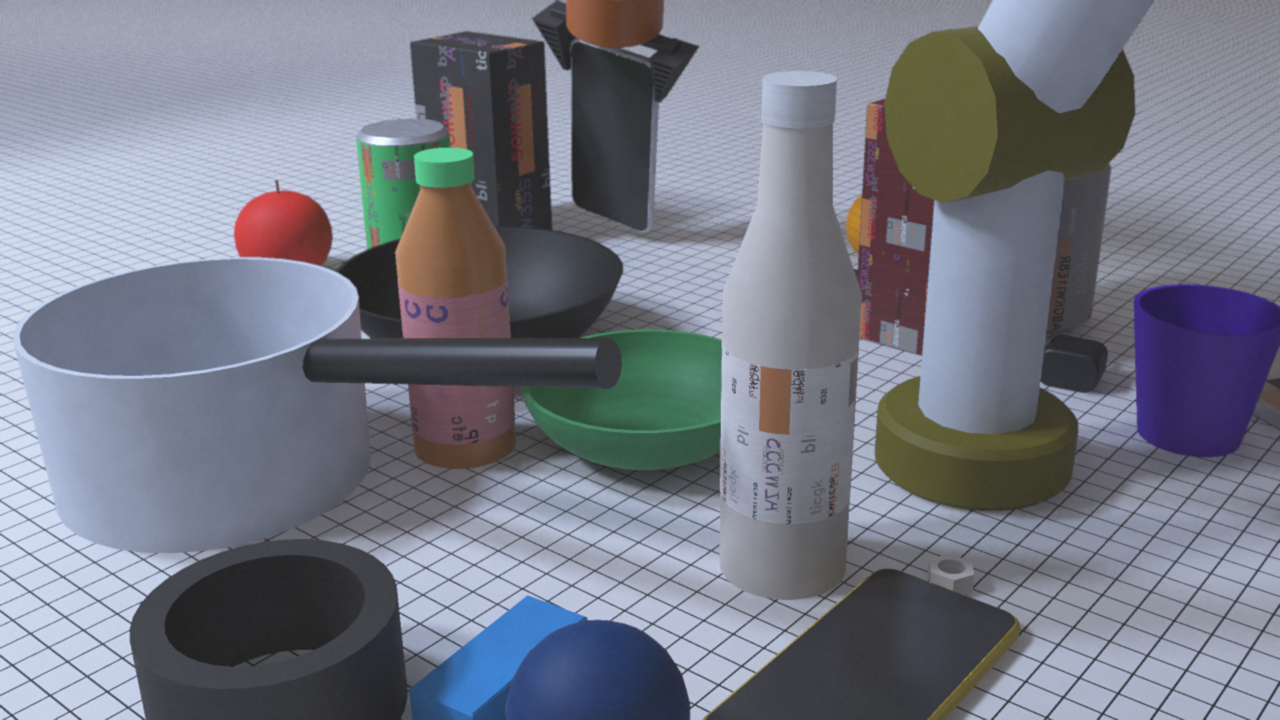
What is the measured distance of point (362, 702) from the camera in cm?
49.0

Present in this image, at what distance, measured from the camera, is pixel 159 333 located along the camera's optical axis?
29.54 inches

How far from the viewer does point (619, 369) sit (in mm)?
562

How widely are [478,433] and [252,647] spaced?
7.44 inches

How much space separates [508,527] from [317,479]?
10.0cm

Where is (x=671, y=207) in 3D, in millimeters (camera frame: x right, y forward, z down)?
(28, 1155, -136)

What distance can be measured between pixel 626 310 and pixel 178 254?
1.279 feet

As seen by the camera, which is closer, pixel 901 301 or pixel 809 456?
pixel 809 456

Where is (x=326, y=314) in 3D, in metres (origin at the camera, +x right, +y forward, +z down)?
(-0.178, 0.739, -0.026)

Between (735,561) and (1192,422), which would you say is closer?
(735,561)

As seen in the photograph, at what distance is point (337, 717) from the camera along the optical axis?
1.584 ft

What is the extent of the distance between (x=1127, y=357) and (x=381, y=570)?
0.528m

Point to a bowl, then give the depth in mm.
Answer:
(642, 399), 773 mm

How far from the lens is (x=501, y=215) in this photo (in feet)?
3.387

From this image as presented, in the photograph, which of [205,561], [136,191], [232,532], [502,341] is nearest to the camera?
[205,561]

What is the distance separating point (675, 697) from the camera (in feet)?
1.488

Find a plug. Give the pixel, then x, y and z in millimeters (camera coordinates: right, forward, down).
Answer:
[1073,363], at (262, 785, 2)

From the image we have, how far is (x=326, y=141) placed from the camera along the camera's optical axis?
1.394 m

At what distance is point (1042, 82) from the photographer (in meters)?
0.579
